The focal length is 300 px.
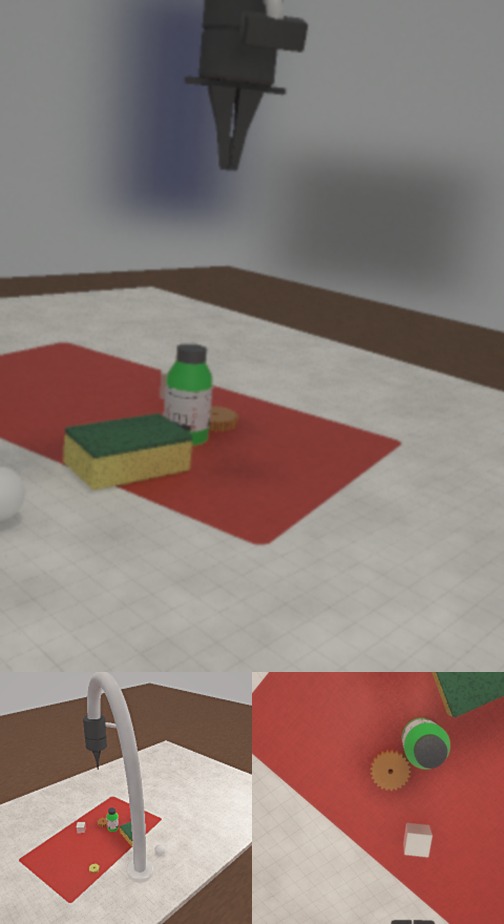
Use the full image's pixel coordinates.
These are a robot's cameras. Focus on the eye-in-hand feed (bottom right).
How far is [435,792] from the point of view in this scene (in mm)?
387

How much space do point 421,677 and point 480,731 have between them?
0.095 meters

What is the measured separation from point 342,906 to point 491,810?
0.257 metres

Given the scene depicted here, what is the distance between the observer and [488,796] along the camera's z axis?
38.7 centimetres

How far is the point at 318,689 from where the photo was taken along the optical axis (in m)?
0.351

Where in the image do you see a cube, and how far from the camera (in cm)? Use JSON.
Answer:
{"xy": [417, 840], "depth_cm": 37.7}

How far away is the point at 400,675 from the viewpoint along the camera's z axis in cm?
34.3

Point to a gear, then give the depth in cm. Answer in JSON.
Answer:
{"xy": [388, 764], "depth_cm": 36.7}

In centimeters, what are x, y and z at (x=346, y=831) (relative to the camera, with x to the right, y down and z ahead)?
(-4.3, 4.5, 41.0)

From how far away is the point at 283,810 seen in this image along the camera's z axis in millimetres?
404

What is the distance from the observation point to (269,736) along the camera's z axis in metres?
0.371

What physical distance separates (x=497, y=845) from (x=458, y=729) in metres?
0.168

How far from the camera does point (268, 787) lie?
394mm

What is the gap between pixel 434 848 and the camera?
1.359ft

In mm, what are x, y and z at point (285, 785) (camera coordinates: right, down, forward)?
(-118, -17, 392)

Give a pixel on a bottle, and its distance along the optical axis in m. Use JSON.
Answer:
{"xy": [425, 743], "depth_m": 0.274}
